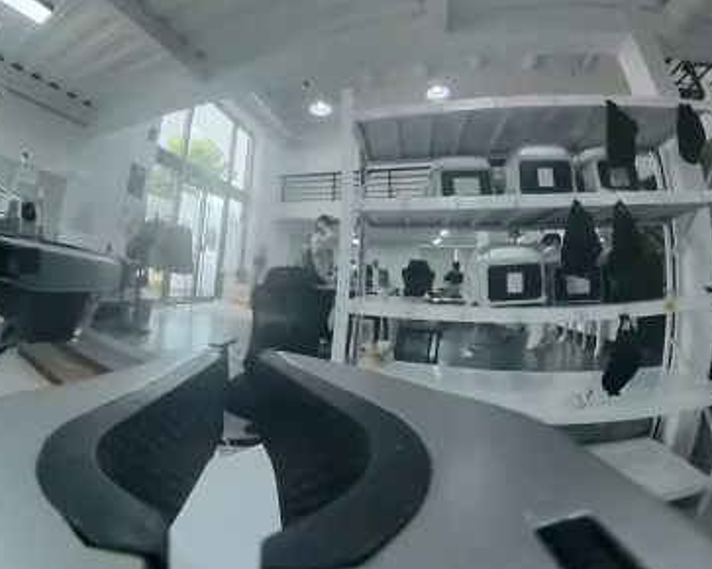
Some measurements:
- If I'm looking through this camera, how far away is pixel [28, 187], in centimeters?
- roughly 151.1 cm
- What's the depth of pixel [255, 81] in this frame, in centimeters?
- roughly 194.8 cm
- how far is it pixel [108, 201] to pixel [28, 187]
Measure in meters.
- roughly 1.181 m
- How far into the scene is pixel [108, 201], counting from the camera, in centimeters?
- roughly 267.5 cm
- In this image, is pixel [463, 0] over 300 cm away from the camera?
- no
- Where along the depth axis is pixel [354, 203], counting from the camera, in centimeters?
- roughly 128.3 cm
